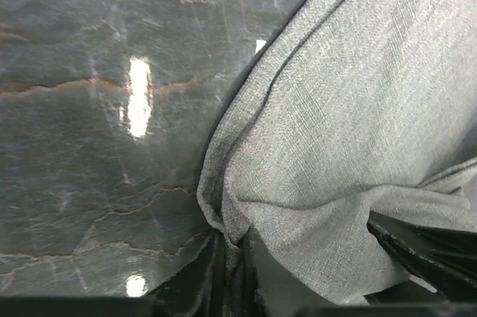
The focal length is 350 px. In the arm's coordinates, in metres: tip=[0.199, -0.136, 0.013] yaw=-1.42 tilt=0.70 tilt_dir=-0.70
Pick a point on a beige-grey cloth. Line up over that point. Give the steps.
Beige-grey cloth: pixel (371, 108)
Spot straight below the gripper: (234, 237)
Error right in the picture ≈ 0.085 m
Error up in the picture ≈ 0.044 m
Picture right, in the arm's axes = (cos(yaw), sin(yaw)) = (cos(-1.42), sin(-1.42)) = (0.150, -0.989)
Picture up, in the arm's axes = (-sin(yaw), cos(yaw)) = (0.989, 0.150)
Move = error right × picture right + error up × picture up = 0.085 × (0.150, -0.989) + 0.044 × (0.989, 0.150) = (0.056, -0.077) m
Target = tip + move = (0.199, -0.136) + (0.056, -0.077) = (0.255, -0.213) m
Length of the move = √(0.056² + (-0.077)²) = 0.095 m
Lined up before moving (within 0.02 m)? 0.095 ≥ 0.02, so no
